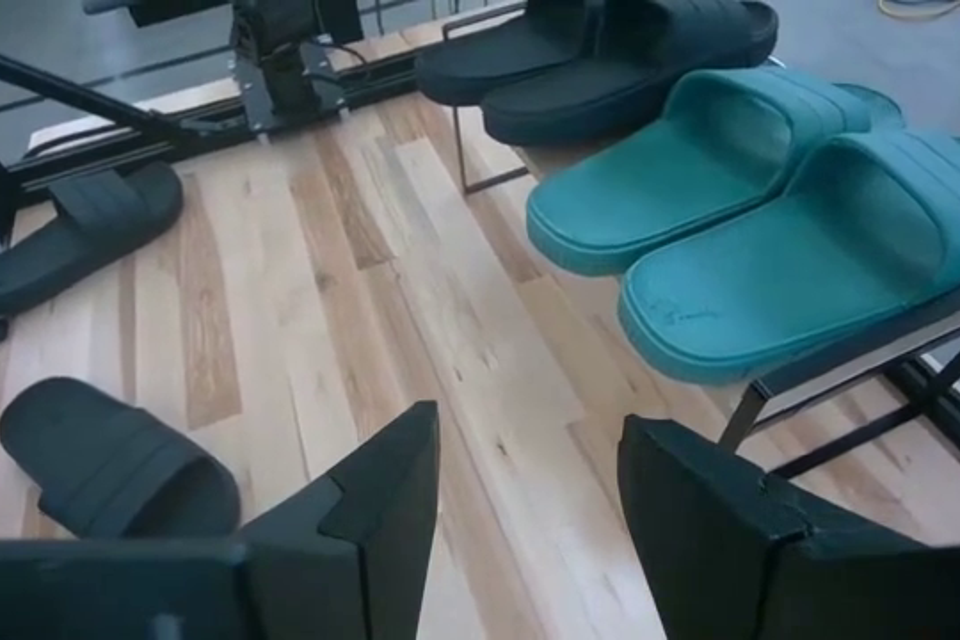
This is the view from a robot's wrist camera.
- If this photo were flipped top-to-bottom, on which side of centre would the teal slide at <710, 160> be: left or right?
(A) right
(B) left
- (A)
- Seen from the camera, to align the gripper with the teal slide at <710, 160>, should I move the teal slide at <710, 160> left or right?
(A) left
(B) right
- (A)
